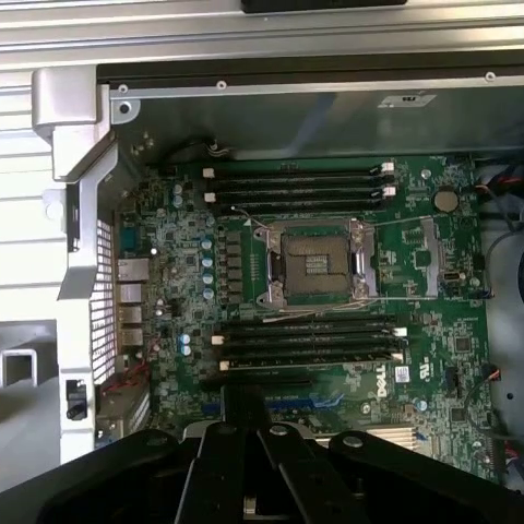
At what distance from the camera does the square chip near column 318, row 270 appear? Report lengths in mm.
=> About 362 millimetres
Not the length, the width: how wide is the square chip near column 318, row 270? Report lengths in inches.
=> About 2.1 inches
